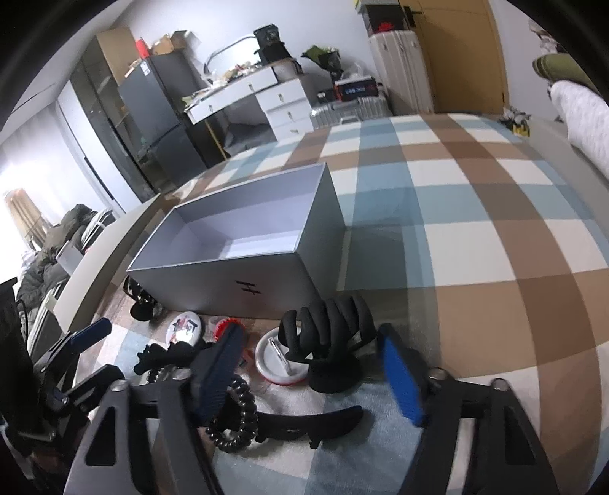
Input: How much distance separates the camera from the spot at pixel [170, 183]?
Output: 2073 mm
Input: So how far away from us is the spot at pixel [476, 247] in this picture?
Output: 145 mm
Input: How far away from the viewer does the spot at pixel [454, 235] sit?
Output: 160 mm
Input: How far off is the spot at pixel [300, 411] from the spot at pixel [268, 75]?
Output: 1723 mm
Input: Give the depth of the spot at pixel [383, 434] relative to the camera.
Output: 92 mm
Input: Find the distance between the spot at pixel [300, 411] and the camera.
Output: 114 mm
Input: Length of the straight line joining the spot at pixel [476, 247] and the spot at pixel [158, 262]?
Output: 287 mm
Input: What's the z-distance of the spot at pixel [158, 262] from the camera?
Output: 203 mm
